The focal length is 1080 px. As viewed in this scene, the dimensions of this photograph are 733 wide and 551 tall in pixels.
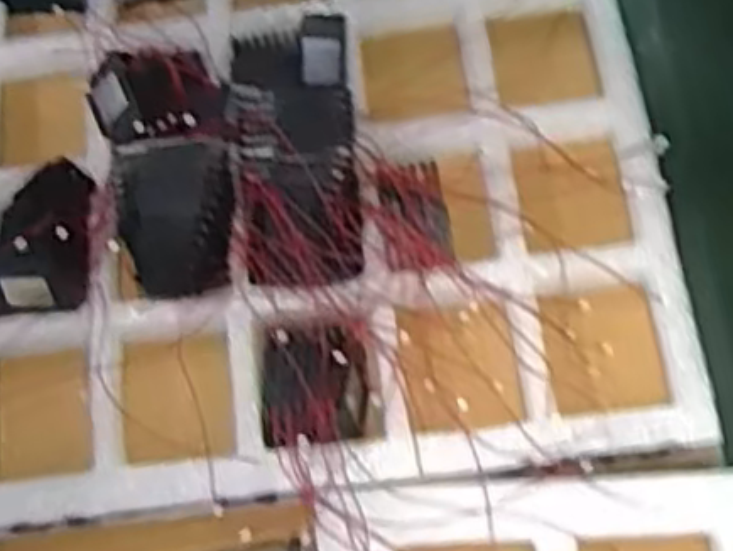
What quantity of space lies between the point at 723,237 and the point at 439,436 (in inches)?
6.40

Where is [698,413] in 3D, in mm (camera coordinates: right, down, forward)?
(107, 44, 359)

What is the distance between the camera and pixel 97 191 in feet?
1.246

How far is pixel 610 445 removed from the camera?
0.351 meters

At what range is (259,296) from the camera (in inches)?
14.46

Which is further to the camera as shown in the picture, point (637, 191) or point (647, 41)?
point (647, 41)

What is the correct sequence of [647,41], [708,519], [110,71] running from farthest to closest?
[647,41] → [110,71] → [708,519]

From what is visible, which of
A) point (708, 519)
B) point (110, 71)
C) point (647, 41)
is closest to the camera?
point (708, 519)

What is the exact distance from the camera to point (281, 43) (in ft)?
1.362

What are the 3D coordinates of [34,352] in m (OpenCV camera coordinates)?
(-0.119, 0.028, 0.380)

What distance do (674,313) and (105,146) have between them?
209 millimetres

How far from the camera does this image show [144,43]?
41.0cm

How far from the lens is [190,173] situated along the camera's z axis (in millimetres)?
364

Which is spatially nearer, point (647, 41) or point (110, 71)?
point (110, 71)

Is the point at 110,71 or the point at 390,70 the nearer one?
the point at 110,71

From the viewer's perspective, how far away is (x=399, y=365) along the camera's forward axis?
0.362 metres

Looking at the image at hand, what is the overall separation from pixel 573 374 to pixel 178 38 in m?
0.196

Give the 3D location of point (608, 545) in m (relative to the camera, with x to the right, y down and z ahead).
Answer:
(0.078, 0.087, 0.359)

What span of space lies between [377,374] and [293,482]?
1.93 inches

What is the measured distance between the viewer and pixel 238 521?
0.375 meters

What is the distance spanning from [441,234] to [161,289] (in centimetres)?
10.0

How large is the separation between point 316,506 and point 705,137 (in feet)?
0.717

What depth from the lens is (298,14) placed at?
412mm
